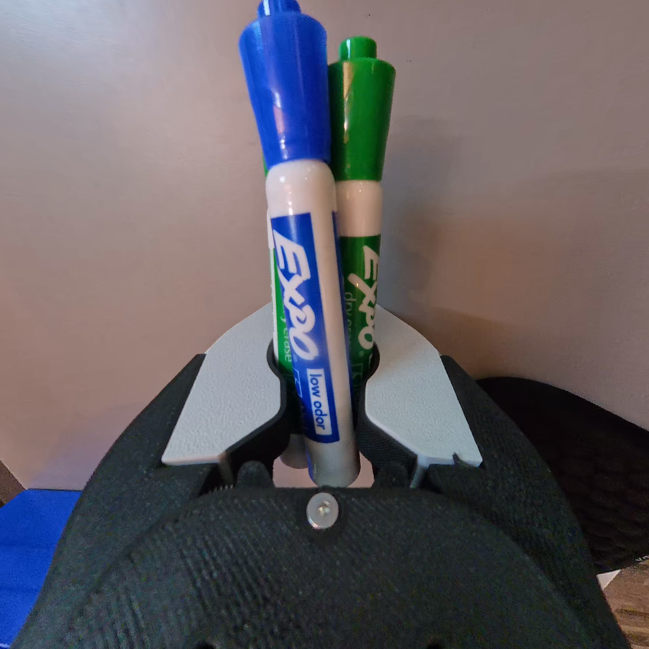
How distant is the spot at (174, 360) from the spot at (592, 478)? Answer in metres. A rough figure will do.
approx 0.26 metres
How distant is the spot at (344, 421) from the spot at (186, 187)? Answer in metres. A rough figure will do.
approx 0.13 metres
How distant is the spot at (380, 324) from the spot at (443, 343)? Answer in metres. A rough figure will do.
approx 0.06 metres
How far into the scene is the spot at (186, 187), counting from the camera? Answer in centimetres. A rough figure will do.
Roughly 13 centimetres.
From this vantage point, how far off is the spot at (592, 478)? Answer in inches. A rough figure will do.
6 inches from the camera.
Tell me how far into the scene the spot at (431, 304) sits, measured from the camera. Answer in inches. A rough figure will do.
About 6 inches from the camera.
